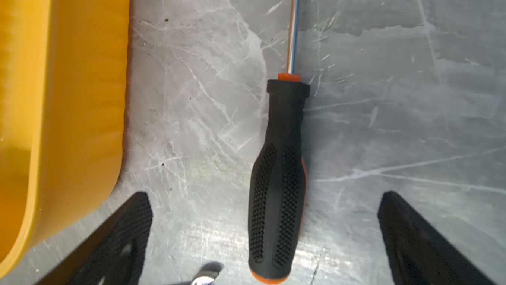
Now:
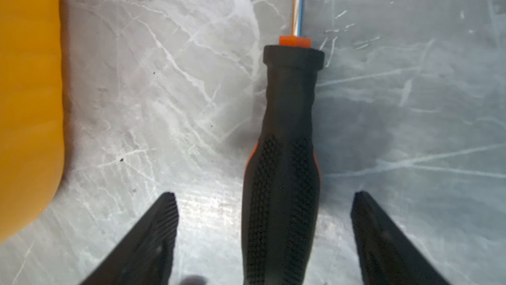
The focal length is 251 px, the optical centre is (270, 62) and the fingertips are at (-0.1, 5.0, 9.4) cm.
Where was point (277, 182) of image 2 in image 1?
[273, 178]
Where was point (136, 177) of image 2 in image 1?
[172, 178]
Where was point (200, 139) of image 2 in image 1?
[221, 149]
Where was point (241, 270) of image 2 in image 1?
[249, 257]
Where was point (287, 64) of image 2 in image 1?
[282, 93]
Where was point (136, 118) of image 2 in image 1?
[176, 132]
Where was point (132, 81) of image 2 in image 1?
[174, 104]
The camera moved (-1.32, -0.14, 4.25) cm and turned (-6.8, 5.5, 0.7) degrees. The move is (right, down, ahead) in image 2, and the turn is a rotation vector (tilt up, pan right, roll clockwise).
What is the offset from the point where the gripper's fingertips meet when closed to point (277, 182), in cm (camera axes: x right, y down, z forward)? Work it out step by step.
Match in image 1: (273, 178)
Lens distortion: small
Corrected for the turn = (273, 178) rotated by (6.8, -5.5, -0.7) degrees = (250, 144)
Parallax in y = 144 - 182 = -38 px
Pixels from centre = 144 - 62 = 82 px
Depth = (focal length · move down - pixels from centre · move ahead) / parallax = (251 · (-0.14) - 82 · 4.25) / (-38) = (-35.14 - 348.5) / (-38) = -383.64 / (-38) = 10.1 cm
Right of the camera ≈ 0.3 cm
Down from the camera ≈ 4.5 cm
Offset = (right, down, depth) - fingertips = (0.3, 4.5, 10.1) - (-0.1, 5.0, 9.4) = (0.4, -0.5, 0.7) cm
Between the fingers? maybe
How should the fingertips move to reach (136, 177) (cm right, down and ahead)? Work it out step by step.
Match in image 1: (172, 178)
Lens distortion: small, but non-square pixels can throw off triangulation
Estimated depth ≈ 13.4 cm
Right of the camera ≈ -7.2 cm
Down from the camera ≈ 5.7 cm
Offset = (right, down, depth) - fingertips = (-7.2, 5.7, 13.4) - (-0.1, 5.0, 9.4) = (-7.1, 0.7, 4.0) cm
Between the fingers? no
